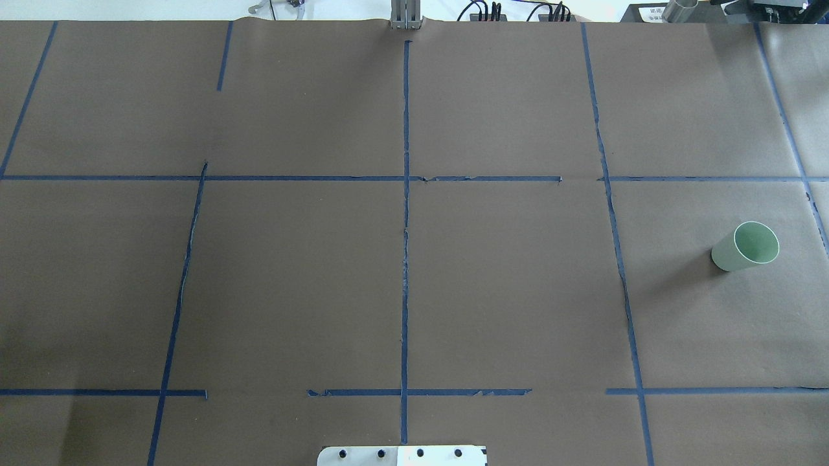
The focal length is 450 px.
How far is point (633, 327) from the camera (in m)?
0.80
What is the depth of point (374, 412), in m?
0.74
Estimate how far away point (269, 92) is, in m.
0.97
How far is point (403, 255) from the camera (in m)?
0.84
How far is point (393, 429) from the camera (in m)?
0.74
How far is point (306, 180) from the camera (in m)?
0.90
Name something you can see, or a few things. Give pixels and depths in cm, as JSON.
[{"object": "small metal cup", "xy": [676, 11], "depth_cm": 107.3}]
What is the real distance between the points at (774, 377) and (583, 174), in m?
0.48
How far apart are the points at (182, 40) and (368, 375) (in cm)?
85.4
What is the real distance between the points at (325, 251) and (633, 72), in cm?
77.2
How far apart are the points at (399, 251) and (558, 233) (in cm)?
30.6
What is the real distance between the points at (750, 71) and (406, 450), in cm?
106.5
